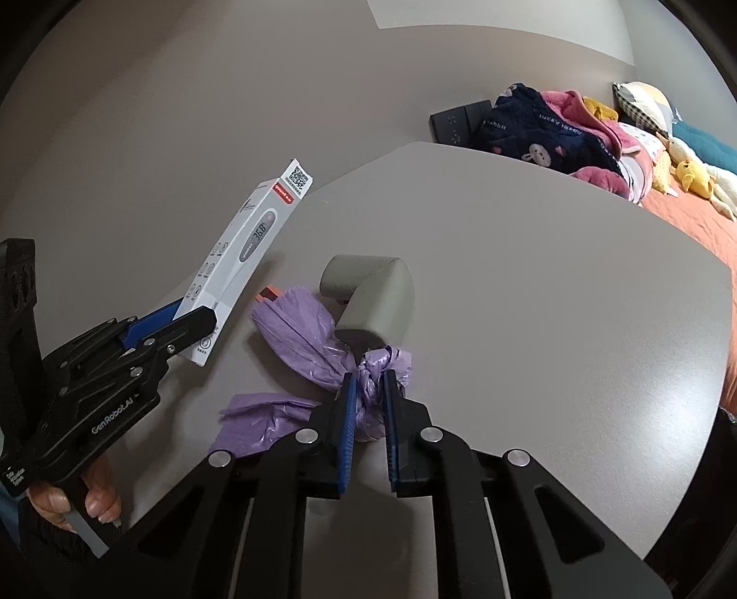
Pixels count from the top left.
[request] How much distance separates the camera from the spot at (508, 390)? Tell me briefly.
[reply] Seen from the camera, the spot at (508, 390) lies at a depth of 12.6cm.
[request] Determine the distance from the spot at (362, 248) to the spot at (456, 231). Tell me briefly.
[reply] Measured point to point, the spot at (362, 248) and the spot at (456, 231) are 8.2cm apart.
[request] Depth of the spot at (362, 378) from the viewer? Tell me briefly.
[reply] From the viewpoint of this photo, the spot at (362, 378) is 12.4cm away.
[request] What is the distance between the spot at (388, 314) and the spot at (508, 390), measured point to point? Tell me briefly.
[reply] A string stretched from the spot at (388, 314) to the spot at (508, 390) would measure 7.4cm.
[request] What's the distance to the spot at (483, 96) from the camera position? Tell me briefly.
[reply] The range from the camera to the spot at (483, 96) is 42.1cm.
